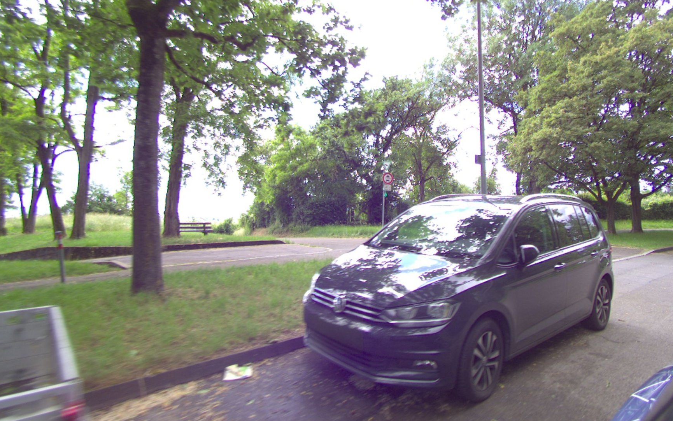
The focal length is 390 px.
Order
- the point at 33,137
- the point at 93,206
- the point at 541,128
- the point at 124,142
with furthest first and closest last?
the point at 93,206 → the point at 124,142 → the point at 33,137 → the point at 541,128

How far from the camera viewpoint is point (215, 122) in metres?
16.2

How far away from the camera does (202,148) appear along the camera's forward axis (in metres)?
16.1

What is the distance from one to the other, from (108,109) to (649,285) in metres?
26.7

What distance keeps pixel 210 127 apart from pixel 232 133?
98cm

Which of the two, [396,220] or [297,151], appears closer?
[396,220]

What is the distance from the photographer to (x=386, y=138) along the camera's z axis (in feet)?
94.8

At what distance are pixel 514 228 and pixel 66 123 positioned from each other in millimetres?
20986

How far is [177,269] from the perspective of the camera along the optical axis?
341 inches

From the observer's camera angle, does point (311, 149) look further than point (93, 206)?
No

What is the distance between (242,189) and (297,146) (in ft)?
39.4

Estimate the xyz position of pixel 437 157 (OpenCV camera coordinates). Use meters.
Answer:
(8.78, -4.41, 33.43)

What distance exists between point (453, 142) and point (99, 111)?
27.0 m

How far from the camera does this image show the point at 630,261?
10334 millimetres

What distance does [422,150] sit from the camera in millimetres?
34261

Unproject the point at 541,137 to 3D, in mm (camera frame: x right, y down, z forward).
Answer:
(8271, -2833, 15604)

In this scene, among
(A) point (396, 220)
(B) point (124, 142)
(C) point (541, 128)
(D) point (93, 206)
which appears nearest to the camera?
(A) point (396, 220)

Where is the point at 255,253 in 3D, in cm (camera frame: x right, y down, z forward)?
(-256, 130, 1215)

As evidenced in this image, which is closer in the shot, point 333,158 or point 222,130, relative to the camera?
point 222,130

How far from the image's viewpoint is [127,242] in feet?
52.4

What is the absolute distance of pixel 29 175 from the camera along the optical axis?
78.0 feet

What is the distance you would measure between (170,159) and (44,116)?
1015 centimetres

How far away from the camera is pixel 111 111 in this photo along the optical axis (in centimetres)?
2383
